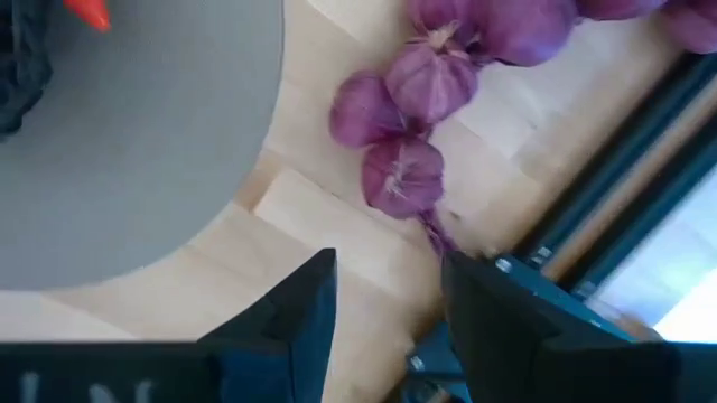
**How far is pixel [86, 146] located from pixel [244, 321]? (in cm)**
About 24.2 centimetres

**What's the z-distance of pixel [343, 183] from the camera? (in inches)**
About 10.2 inches

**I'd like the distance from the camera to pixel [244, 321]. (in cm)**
About 6.4 centimetres

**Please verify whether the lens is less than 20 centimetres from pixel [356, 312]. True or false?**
False

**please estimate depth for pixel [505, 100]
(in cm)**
About 24.7 centimetres

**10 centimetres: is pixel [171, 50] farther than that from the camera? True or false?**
True

